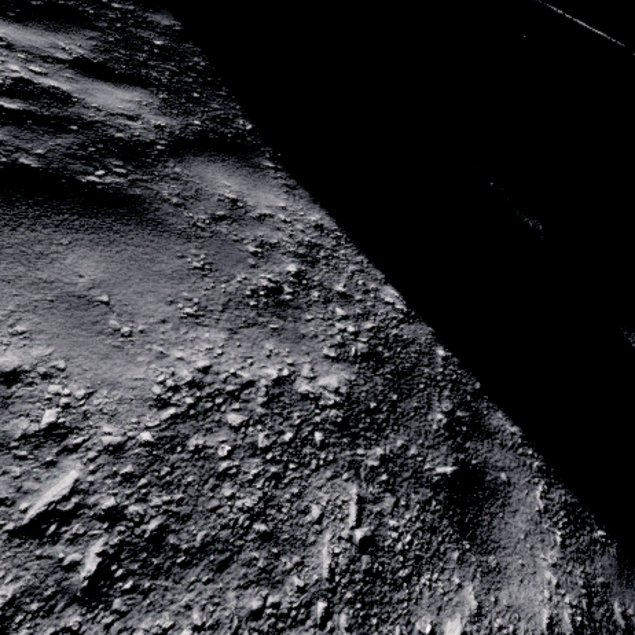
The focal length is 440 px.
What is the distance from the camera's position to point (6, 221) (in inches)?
80.9

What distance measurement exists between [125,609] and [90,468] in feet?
1.45

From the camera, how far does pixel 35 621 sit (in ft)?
4.07

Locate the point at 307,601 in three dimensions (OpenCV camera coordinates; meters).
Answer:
(-0.04, 0.96, 1.59)

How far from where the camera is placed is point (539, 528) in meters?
2.31

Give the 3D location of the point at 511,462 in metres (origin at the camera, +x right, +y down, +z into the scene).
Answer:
(1.09, 0.80, 2.55)

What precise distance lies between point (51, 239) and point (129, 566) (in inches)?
59.7

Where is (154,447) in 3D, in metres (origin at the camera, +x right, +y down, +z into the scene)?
(-0.61, 0.48, 1.68)

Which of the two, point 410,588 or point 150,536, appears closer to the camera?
point 150,536

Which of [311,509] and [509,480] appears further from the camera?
[509,480]

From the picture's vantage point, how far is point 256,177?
347 centimetres

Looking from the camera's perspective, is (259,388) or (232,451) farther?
(259,388)

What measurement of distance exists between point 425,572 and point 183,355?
4.43 feet

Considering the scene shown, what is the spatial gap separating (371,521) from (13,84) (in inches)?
137

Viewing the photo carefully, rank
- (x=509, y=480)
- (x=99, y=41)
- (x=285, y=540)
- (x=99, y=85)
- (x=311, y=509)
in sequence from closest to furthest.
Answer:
(x=285, y=540)
(x=311, y=509)
(x=509, y=480)
(x=99, y=85)
(x=99, y=41)

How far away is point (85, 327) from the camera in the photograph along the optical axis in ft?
6.15

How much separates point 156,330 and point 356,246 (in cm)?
185

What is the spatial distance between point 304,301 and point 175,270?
77 centimetres

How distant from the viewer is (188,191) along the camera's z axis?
9.55 feet

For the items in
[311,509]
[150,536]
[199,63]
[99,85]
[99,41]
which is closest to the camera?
[150,536]

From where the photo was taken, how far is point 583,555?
91.6 inches

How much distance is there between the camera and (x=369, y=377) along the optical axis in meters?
2.47

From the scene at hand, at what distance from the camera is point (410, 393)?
99.8 inches
